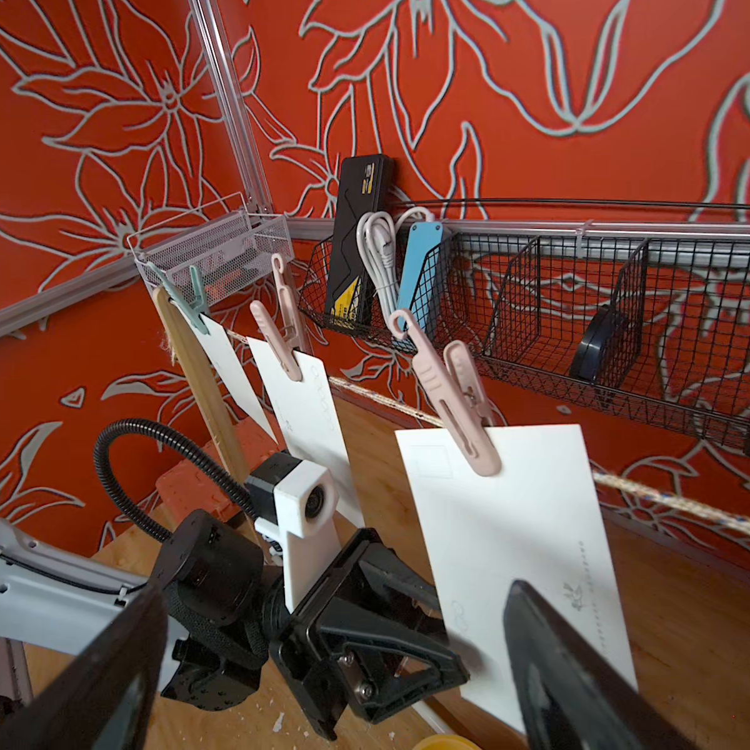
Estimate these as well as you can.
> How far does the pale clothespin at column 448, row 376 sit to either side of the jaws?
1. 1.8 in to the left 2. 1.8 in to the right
2. 1.8 in to the right
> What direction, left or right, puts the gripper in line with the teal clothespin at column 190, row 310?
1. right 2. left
2. left
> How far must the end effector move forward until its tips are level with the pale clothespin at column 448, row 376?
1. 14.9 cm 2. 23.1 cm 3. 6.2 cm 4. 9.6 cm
4. 9.6 cm
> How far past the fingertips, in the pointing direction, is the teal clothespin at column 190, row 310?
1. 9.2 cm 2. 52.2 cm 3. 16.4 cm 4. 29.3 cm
4. 29.3 cm
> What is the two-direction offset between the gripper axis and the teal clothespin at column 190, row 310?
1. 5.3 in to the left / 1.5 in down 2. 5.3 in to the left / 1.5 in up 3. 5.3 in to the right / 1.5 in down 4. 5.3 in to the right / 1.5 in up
1. 5.3 in to the left / 1.5 in down
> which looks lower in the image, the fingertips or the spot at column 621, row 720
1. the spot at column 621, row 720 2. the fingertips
1. the spot at column 621, row 720
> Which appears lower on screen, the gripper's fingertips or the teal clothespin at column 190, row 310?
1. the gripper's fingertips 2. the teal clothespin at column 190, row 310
1. the gripper's fingertips
